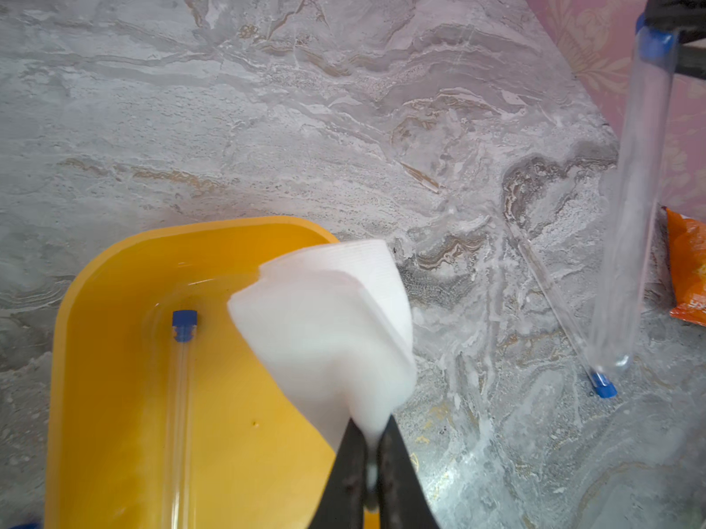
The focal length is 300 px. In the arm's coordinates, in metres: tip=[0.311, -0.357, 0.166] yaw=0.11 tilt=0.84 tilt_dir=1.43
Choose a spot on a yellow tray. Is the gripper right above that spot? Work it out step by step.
Yellow tray: at (89, 366)
Spot straight below the gripper: (322, 395)
Offset right in the picture ≈ -0.135 m
Offset up in the picture ≈ 0.020 m
Picture right, in the arm's axes = (cos(yaw), sin(yaw)) = (cos(0.11), sin(0.11)) = (0.994, 0.110)
Picture up, in the arm's axes = (-sin(yaw), cos(yaw)) = (-0.110, 0.994)
Move = offset right · picture right + offset up · picture up = -0.135 · (0.994, 0.110) + 0.020 · (-0.110, 0.994) = (-0.136, 0.005) m
Goal = tip + move = (0.311, -0.357) + (-0.136, 0.005) = (0.175, -0.352) m
Distance to move = √((-0.136)² + 0.005²) = 0.136 m
Lined up (within 0.02 m)? 0.136 ≥ 0.02, so no
